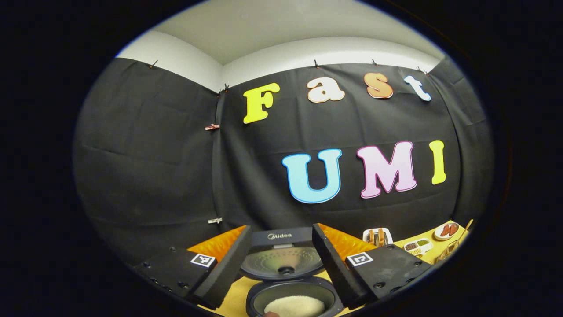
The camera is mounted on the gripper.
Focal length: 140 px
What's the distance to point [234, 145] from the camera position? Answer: About 34.9 inches.
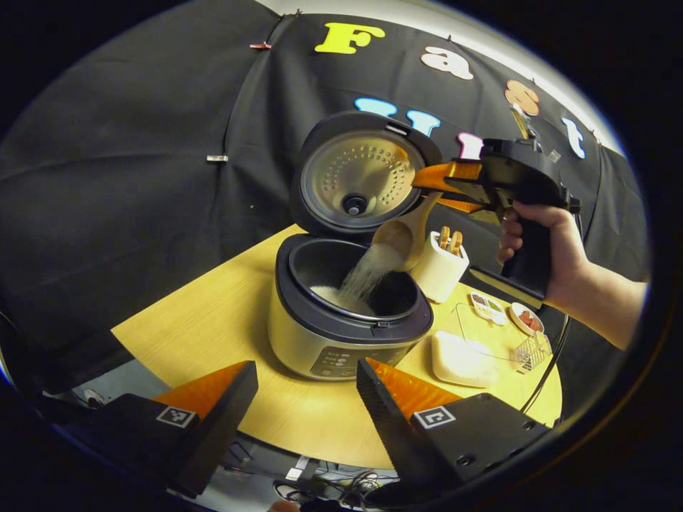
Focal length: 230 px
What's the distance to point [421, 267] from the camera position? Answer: About 23.7 inches.
